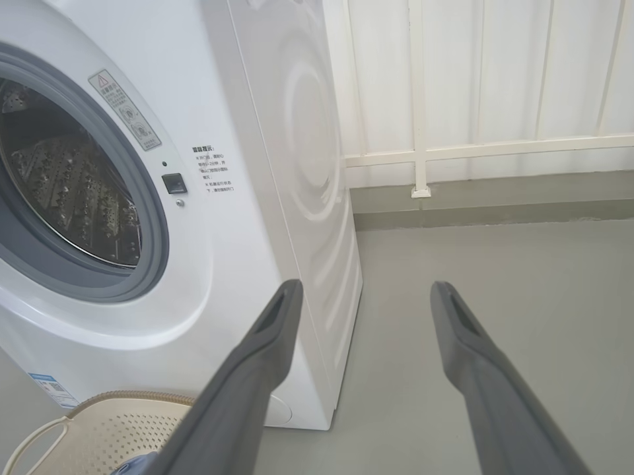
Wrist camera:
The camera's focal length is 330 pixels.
How far does the white railing @ x=528, y=146 lie from the point of view of this shot, in millimeters?
Depth: 967 mm.
Give the range difference of the point at x=442, y=211 relative to the point at x=292, y=452. Use millimeters.
524 mm.
What's the depth of the point at x=427, y=452 in this frame, in millimeters?
That's 485 mm.
Estimate depth: the point at x=2, y=430. Use millimeters.
Close to 708 mm.
The point at x=148, y=376 is further than the point at x=65, y=57 by how much, in millimeters?
229 mm, approximately.
What's the depth to the point at x=65, y=17, in millimeters?
Looks like 297 mm.
Can you measure the white railing @ x=528, y=146 to the point at x=65, y=17, in millimeters?
I'd say 1122 mm.
